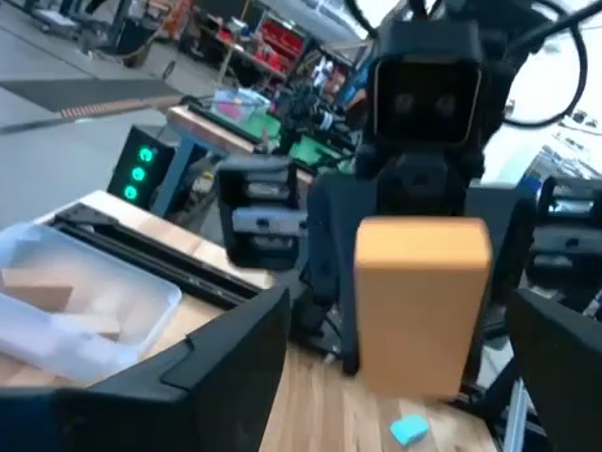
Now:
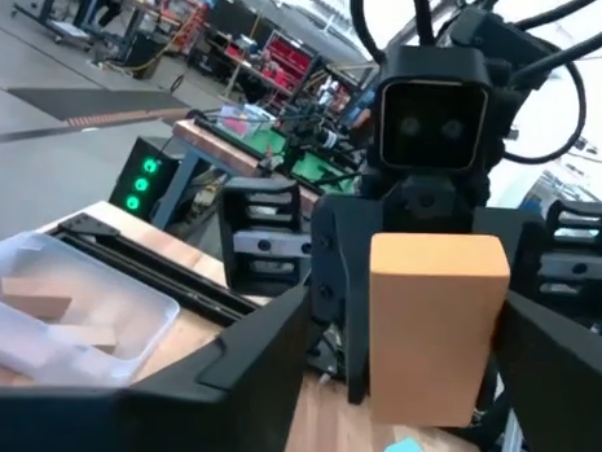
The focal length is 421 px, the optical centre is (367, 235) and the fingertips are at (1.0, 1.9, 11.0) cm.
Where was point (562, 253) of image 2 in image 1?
[556, 227]
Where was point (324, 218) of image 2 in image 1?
[319, 199]
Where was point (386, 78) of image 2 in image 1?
[379, 56]
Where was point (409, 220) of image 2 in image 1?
[403, 199]
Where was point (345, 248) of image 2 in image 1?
[339, 228]
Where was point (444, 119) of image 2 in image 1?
[438, 95]
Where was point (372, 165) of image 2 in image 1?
[366, 142]
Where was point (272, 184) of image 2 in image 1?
[268, 163]
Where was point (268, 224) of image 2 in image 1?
[266, 202]
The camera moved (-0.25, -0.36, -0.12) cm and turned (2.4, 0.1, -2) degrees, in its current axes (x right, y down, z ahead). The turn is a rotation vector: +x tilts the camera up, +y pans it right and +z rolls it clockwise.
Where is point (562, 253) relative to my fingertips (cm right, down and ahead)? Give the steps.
Match in image 1: (556, 227)
Lens distortion: small
With the camera's turn undone = (556, 227) rotated by (-2.4, -0.1, 2) degrees = (555, 251)
Parallax in x = 555 - 562 = -7 px, too small to triangulate
Depth by eye ≈ 20.0 cm
Right of the camera = (x - centre x) × depth / focal length = (562 - 367) × 20.0 / 421 = 9.3 cm
Down from the camera = (y - centre y) × depth / focal length = (253 - 235) × 20.0 / 421 = 0.9 cm
Offset = (right, down, depth) - fingertips = (9.3, 0.9, 20.0) - (1.0, 1.9, 11.0) = (8.3, -1.0, 9.0) cm
Would closing now pinch that exact spot? no
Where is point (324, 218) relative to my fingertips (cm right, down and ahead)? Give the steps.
Match in image 1: (319, 199)
Lens distortion: small
With the camera's turn undone = (319, 199) rotated by (-2.4, -0.1, 2) degrees = (319, 215)
Parallax in x = 319 - 324 = -5 px, too small to triangulate
Depth by eye ≈ 19.4 cm
Right of the camera = (x - centre x) × depth / focal length = (324 - 367) × 19.4 / 421 = -2.0 cm
Down from the camera = (y - centre y) × depth / focal length = (218 - 235) × 19.4 / 421 = -0.8 cm
Offset = (right, down, depth) - fingertips = (-2.0, -0.8, 19.4) - (1.0, 1.9, 11.0) = (-3.0, -2.7, 8.4) cm
Would closing now pinch that exact spot? no
